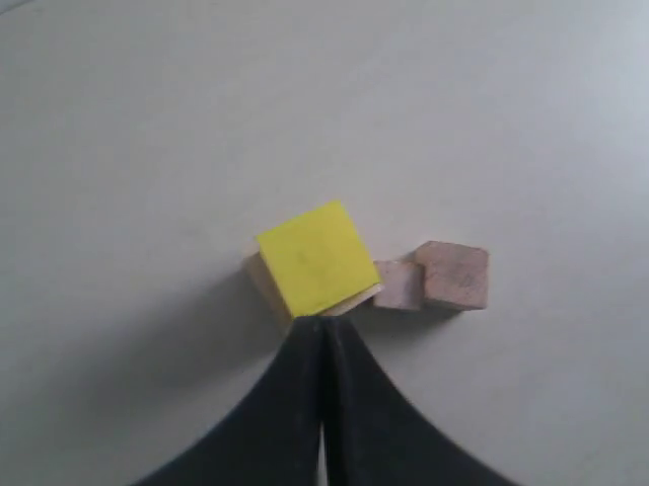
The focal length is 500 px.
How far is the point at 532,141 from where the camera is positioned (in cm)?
47.9

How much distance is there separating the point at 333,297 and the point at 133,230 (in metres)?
0.23

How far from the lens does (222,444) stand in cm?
6.7

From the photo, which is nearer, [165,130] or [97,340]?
[97,340]

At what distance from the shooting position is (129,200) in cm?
44.3

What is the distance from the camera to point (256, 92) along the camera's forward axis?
1.550 feet

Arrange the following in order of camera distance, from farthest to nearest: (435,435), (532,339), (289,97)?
(289,97)
(532,339)
(435,435)

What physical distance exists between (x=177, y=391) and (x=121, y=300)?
0.296 feet

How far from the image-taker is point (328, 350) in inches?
3.88

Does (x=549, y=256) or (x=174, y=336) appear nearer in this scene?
(x=174, y=336)

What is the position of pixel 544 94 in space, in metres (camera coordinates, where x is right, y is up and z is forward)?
(0.215, 0.123, 0.490)

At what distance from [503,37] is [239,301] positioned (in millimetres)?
363

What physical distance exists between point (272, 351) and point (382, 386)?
0.35m

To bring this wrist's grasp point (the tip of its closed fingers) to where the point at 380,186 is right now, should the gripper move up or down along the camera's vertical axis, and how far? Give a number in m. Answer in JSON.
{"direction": "up", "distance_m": 0.063}

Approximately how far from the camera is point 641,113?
1.610ft

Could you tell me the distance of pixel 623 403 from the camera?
0.43 meters

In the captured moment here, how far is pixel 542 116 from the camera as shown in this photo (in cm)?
48.5

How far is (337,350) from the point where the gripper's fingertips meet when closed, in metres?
0.02

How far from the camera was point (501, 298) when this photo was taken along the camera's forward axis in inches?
17.50

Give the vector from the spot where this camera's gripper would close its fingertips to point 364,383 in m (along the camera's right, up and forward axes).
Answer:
(0.005, 0.004, -0.034)

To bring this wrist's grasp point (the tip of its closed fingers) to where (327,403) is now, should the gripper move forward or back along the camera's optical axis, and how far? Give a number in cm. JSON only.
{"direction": "back", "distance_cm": 1.8}

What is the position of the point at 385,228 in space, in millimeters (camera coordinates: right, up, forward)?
(57, -7, 452)

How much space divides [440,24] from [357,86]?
0.357 ft

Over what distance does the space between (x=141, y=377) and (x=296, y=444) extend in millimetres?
388

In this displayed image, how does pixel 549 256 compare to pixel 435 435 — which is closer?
pixel 435 435

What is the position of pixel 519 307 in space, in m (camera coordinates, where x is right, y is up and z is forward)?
(0.174, -0.077, 0.444)

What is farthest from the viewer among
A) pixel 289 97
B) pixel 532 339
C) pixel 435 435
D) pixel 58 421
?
pixel 289 97
